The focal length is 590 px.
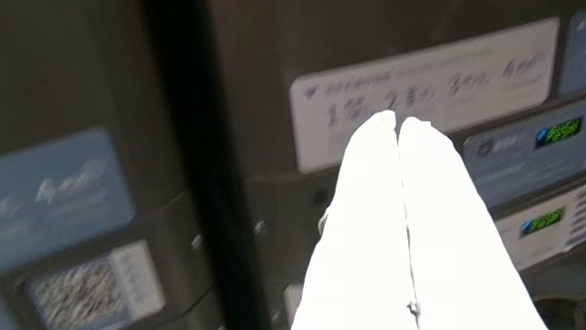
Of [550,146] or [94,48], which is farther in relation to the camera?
[550,146]

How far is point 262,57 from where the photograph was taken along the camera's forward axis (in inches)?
19.38

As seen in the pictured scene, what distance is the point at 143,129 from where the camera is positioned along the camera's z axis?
1.634 ft

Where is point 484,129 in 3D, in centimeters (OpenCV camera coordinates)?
(20.2, -3.8, 60.7)

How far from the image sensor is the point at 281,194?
1.875 ft

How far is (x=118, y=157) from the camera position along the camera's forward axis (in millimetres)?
492

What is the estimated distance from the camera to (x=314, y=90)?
51.5 centimetres

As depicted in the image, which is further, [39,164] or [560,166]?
[560,166]

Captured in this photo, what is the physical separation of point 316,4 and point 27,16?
0.208 metres

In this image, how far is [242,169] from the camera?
566 mm

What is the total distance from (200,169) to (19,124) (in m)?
0.181

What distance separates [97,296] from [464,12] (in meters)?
0.421

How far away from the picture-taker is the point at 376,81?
1.740 feet

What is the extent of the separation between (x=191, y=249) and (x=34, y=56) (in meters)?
0.234

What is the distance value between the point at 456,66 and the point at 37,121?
0.362m

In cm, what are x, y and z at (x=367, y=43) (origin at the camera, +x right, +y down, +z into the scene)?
(6.5, -10.5, 50.9)

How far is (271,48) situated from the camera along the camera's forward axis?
489mm

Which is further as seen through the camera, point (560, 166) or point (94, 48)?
point (560, 166)

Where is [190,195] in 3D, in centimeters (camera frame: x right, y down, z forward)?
(-9.5, 2.9, 57.3)

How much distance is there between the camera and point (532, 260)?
0.769 m

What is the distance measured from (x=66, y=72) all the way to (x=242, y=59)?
0.134 m
